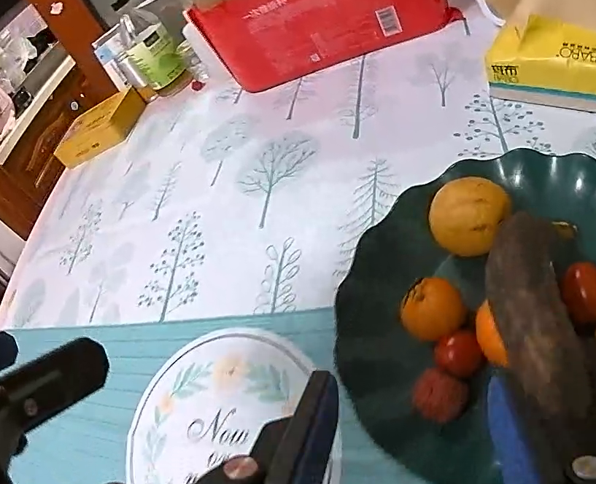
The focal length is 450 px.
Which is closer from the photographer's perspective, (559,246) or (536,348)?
(536,348)

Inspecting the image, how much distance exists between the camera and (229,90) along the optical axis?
0.609 metres

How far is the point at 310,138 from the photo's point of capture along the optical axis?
44.9 centimetres

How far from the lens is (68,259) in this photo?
565mm

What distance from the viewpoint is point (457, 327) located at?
9.46 inches

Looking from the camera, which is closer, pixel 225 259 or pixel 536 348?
pixel 536 348

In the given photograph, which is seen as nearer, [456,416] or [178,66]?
[456,416]

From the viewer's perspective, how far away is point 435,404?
0.216 meters

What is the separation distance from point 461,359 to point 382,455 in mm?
77

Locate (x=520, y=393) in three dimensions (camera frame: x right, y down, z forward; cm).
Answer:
(5.3, 3.8, 9.5)

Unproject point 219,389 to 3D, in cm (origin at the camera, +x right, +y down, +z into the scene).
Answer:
(-6.4, 11.0, 32.6)

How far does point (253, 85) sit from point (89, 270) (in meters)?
0.307

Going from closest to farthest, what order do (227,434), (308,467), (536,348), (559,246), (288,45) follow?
(308,467), (536,348), (559,246), (227,434), (288,45)

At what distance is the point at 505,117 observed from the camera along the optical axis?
34.6cm

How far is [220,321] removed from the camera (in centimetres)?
36.5

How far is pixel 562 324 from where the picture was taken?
155 mm

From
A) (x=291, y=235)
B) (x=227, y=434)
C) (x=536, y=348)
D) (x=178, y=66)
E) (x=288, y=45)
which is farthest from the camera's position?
(x=178, y=66)

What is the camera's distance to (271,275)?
14.40 inches

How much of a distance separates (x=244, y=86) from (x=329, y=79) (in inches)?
4.64

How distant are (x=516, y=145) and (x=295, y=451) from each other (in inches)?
12.66

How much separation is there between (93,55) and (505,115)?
2.545 ft

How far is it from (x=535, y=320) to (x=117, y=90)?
0.876 m

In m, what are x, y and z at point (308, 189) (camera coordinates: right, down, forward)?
(0.009, -0.047, 0.404)
